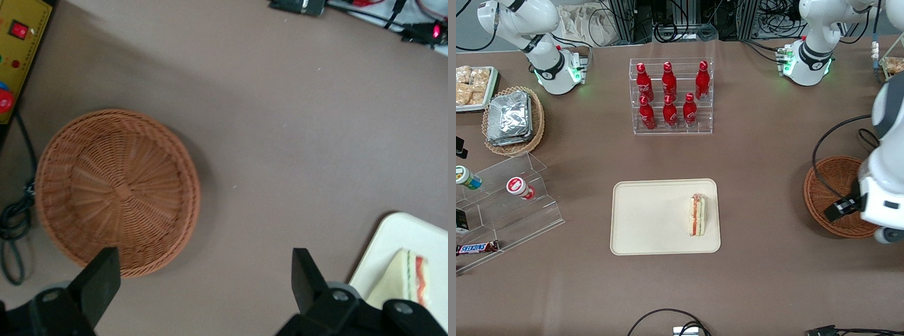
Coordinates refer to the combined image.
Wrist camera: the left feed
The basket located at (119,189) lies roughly 42cm from the fingertips.
